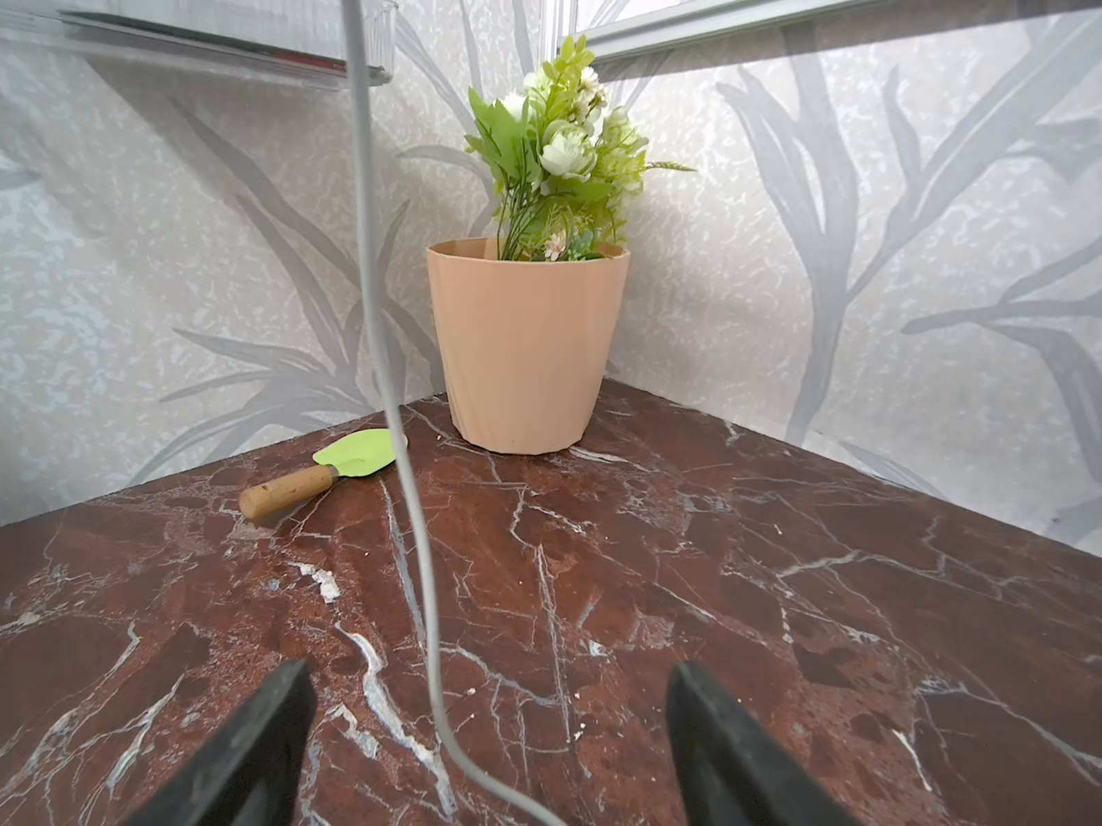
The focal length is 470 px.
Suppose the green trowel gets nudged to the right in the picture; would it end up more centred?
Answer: yes
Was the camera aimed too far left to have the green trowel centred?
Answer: no
